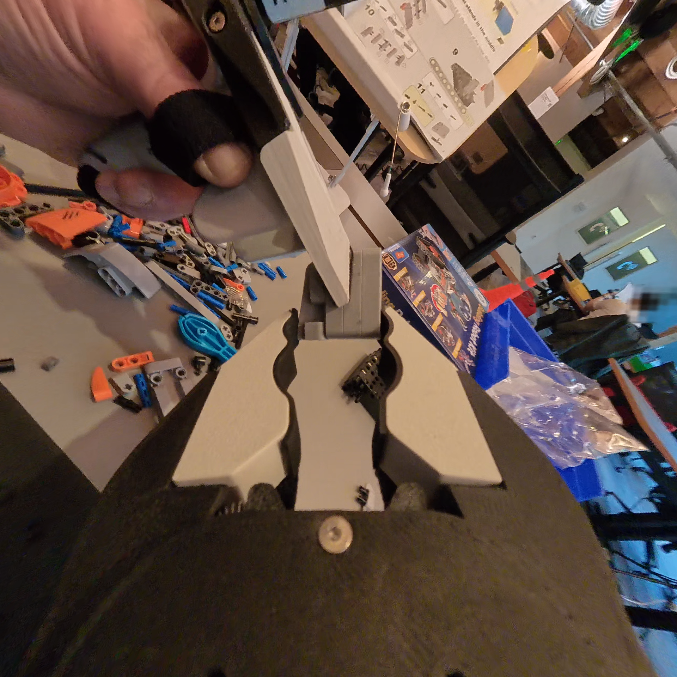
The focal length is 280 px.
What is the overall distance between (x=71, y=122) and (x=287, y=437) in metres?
0.167

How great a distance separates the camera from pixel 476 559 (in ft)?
0.153

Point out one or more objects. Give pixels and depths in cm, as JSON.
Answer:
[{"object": "manual", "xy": [439, 55], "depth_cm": 34.1}, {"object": "toy box", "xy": [432, 304], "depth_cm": 41.4}]

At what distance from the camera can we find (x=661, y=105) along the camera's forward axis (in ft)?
15.692

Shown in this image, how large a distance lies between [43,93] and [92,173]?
3.4 cm

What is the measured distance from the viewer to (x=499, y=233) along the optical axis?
124.4 centimetres

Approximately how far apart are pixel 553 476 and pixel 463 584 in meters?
0.035

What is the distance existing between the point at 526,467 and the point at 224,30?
0.154 metres

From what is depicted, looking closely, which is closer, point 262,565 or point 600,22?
point 262,565

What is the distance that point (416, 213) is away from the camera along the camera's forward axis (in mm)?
1382

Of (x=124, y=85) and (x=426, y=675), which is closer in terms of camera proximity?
(x=426, y=675)

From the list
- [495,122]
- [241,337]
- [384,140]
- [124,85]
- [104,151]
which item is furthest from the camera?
[384,140]

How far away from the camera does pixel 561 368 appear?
47.8 cm

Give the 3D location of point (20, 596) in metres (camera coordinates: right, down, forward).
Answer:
(-0.131, 0.106, 0.117)

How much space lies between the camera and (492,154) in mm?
1095

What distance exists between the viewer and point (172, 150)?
4.24 inches

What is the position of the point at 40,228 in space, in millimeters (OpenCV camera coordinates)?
(-201, -74, 191)

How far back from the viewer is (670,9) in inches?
143.15
